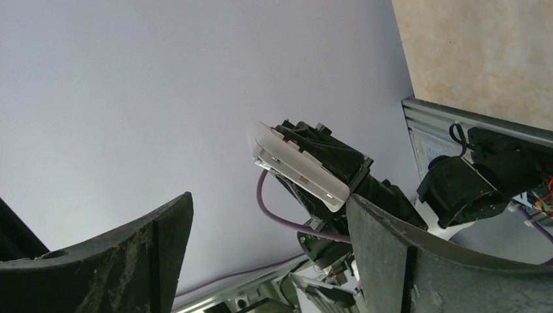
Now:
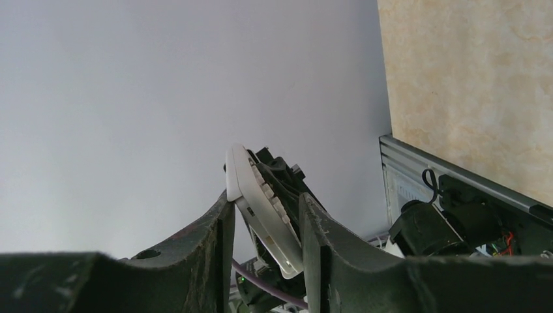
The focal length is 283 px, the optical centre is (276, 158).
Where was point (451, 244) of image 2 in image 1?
[484, 194]
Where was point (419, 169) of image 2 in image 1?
[446, 127]
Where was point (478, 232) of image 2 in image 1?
[515, 180]
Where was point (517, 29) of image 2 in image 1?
out of view
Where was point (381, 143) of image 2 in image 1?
[404, 107]
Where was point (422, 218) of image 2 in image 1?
[451, 172]
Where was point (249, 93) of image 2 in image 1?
[262, 75]
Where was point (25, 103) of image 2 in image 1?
[62, 115]
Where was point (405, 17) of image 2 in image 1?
out of view
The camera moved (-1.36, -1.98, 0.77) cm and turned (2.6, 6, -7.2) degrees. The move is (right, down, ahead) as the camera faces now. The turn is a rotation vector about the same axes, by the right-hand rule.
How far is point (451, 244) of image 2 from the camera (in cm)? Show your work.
Match in image 1: (484, 194)
Lens distortion: small
Without the rotation = (484, 194) rotated by (-2.6, -6, 7.2) degrees = (437, 227)
Parallax in y = 227 - 244 = -17 px
Pixels from centre = 227 - 158 = 69 px
Depth = (focal length * move down - pixels from centre * move ahead) / parallax = (283 * (-1.98) - 69 * 0.77) / (-17) = (-560.34 - 53.13) / (-17) = -613.47 / (-17) = 36.1 cm
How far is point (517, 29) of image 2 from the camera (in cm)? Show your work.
Match in image 1: out of view, so can't triangulate
Depth ~ 30.5 cm
